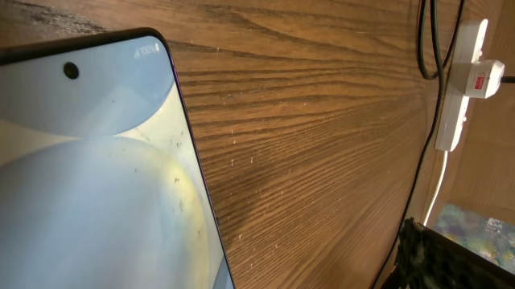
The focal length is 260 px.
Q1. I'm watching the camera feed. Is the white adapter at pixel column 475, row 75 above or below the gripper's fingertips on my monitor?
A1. Above

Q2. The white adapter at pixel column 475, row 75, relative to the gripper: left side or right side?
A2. Right

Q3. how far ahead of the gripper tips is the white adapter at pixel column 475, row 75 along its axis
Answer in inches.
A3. 12.0 in

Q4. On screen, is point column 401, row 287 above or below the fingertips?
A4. Below

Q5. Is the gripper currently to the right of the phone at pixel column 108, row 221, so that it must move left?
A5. Yes

